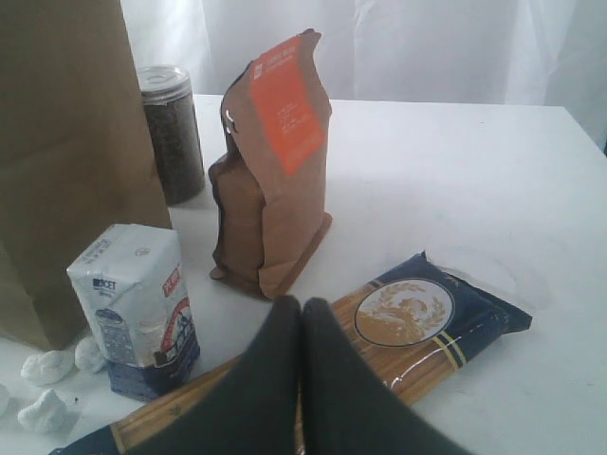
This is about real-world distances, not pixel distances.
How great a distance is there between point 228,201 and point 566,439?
0.820 ft

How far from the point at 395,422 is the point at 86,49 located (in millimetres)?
267

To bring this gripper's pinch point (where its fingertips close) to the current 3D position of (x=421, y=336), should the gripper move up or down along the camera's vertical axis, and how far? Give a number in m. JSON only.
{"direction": "down", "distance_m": 0.051}

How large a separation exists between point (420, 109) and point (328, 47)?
18.5 cm

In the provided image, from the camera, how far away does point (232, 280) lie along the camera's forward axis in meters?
0.38

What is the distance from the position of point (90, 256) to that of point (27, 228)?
5.7 centimetres

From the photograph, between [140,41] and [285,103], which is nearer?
[285,103]

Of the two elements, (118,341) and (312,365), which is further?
(118,341)

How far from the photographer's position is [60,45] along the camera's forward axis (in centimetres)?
25.2

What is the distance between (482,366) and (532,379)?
30 millimetres

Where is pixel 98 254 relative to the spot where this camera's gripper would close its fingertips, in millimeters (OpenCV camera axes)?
(-109, -6, 133)

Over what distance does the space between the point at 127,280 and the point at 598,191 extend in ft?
1.52

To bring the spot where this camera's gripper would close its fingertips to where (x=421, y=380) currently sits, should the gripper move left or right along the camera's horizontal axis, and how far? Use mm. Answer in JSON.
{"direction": "right", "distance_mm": 71}

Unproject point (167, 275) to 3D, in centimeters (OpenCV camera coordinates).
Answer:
(-7.5, 3.9, 26.2)

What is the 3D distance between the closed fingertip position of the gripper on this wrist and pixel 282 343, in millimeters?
29

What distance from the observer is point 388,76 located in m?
0.78

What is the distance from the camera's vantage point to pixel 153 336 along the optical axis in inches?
10.38

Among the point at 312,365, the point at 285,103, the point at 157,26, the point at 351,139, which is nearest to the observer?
the point at 312,365

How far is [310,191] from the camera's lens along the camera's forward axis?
1.223ft

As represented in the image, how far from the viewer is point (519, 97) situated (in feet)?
2.48

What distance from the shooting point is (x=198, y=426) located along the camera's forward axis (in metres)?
0.06

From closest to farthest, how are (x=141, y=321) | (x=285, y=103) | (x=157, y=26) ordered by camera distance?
1. (x=141, y=321)
2. (x=285, y=103)
3. (x=157, y=26)

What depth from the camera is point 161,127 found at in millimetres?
446

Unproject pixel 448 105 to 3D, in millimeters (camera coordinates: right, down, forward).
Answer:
(221, -152, 710)

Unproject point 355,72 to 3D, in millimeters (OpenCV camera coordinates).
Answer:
(88, -222, 779)

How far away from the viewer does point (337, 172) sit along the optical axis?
0.55m

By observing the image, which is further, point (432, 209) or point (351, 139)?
point (351, 139)
